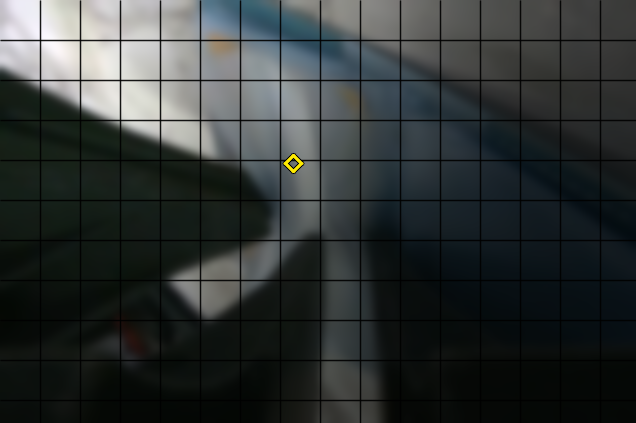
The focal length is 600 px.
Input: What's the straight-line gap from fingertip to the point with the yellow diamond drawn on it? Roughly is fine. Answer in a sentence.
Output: From the end effector fingertips to the point with the yellow diamond drawn on it it is 27mm.
